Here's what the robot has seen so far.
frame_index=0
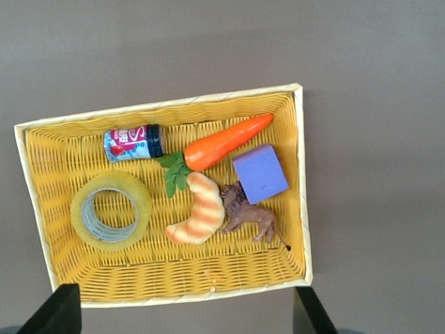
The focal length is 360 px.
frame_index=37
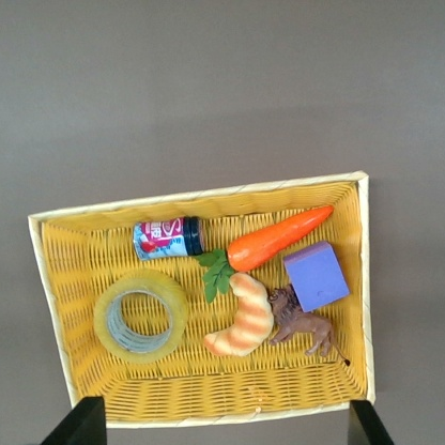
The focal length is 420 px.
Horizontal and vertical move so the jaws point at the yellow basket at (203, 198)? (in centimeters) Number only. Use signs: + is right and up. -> -4.9, 9.1
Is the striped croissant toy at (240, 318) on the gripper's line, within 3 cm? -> No
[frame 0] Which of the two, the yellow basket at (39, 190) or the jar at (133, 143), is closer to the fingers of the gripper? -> jar
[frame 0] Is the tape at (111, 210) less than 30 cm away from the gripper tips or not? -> No
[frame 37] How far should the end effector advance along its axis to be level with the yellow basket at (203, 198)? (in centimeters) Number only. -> 31.5
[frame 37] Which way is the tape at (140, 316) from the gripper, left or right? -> left
